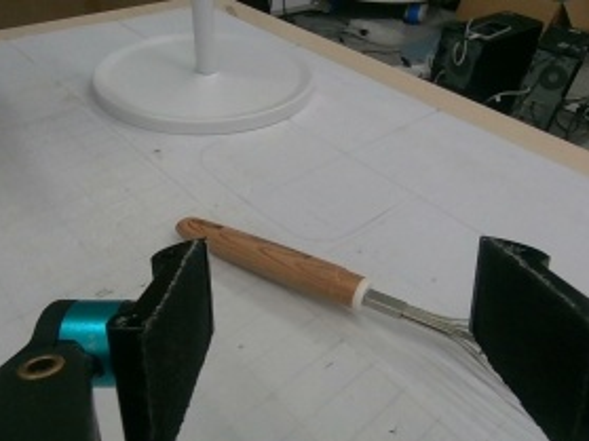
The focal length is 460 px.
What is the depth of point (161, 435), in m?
0.073
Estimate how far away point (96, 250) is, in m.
0.271
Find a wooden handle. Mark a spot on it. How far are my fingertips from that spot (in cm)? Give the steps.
Where the fingertips would meet: at (331, 279), depth ~ 11.2 cm
Wooden handle: at (288, 266), depth ~ 24.3 cm
Forward = object depth - fingertip depth = 24.3 - 11.2 = 13.1 cm
Right of the fingertips ~ -1.2 cm
Down from the fingertips ~ 0.1 cm
Total distance = sqrt(forward**2 + right**2 + down**2) = sqrt(13.1**2 + (-1.2)**2 + 0.1**2) = 13.2 cm
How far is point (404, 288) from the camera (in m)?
0.260
